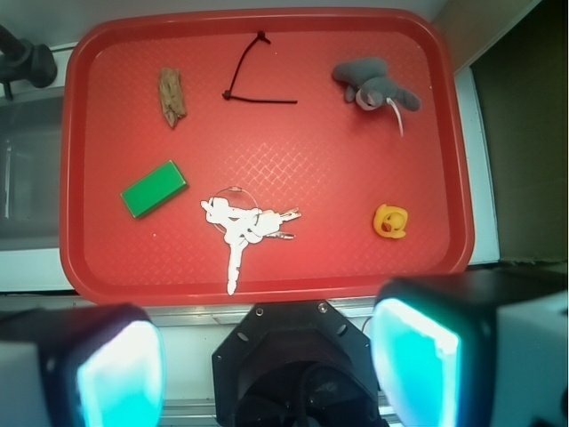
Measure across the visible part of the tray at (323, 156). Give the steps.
Actual size ≈ 42.8 cm
Edges: (62, 165), (463, 147)
Size in the image = √((463 - 62)² + (165 - 147)²) = 401 px
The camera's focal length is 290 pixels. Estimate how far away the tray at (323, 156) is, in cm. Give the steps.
Distance from the camera = focal length · actual size / size in the image = 290 · 42.8 / 401 = 31.0 cm
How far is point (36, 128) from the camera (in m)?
0.332
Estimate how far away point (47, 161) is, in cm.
32.9
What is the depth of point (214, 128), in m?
0.317
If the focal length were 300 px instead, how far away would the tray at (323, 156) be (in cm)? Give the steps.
Distance from the camera = focal length · actual size / size in the image = 300 · 42.8 / 401 = 32.0 cm
